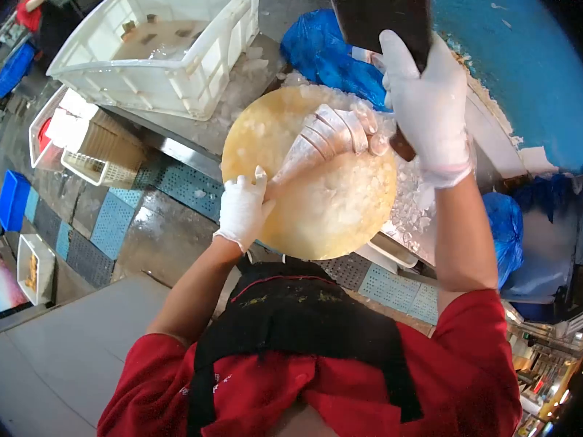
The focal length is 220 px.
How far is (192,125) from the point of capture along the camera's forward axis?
0.469 metres

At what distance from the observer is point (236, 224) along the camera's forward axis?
0.356 m

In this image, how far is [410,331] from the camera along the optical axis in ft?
0.677

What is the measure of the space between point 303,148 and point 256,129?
0.112 m

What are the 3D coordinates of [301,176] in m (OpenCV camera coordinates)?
(0.021, -0.086, 0.456)

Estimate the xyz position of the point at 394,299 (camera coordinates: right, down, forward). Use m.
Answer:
(0.683, 0.525, 1.293)

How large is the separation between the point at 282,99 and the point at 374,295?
4.054 ft

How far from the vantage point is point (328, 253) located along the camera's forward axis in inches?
18.44

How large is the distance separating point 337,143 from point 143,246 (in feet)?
4.253

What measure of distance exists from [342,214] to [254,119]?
0.931ft

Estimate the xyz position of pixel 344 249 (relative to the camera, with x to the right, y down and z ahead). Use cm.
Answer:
(11.7, 6.7, 47.7)

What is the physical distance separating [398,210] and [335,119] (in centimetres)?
28.1

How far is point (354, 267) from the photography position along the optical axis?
125.1 cm

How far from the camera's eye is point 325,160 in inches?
17.80

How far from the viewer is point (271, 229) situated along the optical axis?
45.7 cm

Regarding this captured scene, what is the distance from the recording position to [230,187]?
1.288 ft

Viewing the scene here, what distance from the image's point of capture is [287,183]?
0.452 m
